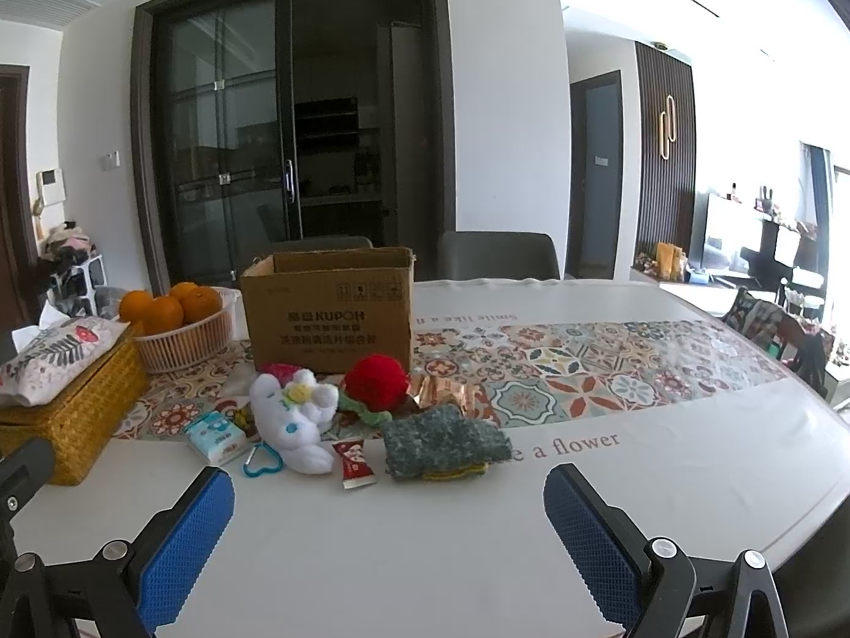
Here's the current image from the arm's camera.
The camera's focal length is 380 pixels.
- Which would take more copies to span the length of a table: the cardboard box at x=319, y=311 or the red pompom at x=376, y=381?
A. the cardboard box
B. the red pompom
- B.
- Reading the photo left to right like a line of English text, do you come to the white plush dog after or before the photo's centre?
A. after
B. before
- B.
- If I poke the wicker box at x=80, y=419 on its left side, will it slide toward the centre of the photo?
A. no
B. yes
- B.
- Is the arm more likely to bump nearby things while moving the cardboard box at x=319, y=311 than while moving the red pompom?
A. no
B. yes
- B.
